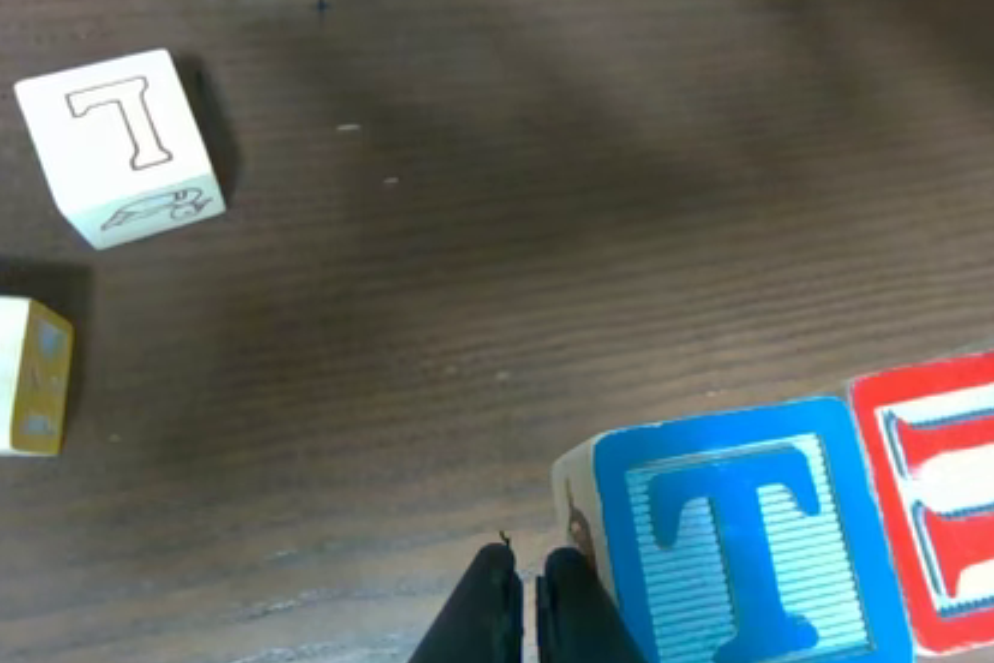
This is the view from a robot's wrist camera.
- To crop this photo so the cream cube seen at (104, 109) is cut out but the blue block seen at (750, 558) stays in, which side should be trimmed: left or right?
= left
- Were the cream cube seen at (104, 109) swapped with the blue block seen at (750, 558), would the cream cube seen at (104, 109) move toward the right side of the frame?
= yes
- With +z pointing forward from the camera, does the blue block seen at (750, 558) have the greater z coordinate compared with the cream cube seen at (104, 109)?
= no
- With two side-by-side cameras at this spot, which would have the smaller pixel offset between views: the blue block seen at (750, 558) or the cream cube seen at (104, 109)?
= the cream cube
